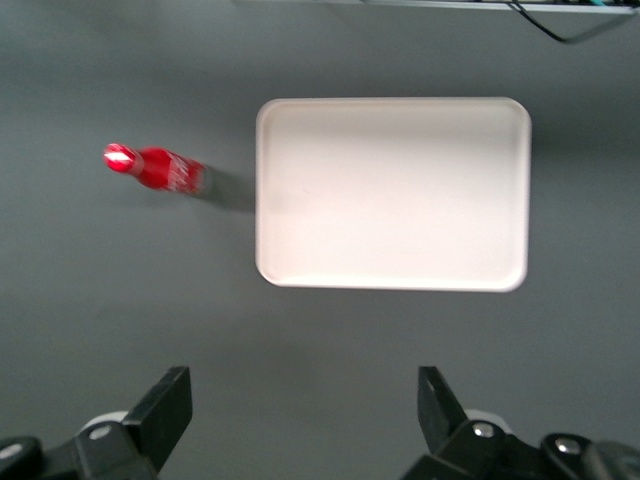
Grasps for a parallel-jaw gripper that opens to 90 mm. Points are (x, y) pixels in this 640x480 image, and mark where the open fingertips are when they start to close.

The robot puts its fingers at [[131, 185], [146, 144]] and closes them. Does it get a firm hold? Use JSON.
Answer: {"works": true}

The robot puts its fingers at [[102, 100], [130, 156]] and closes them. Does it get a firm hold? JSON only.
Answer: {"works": false, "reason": "finger_hits_object"}

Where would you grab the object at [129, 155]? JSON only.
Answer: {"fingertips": [[134, 187], [148, 144]]}

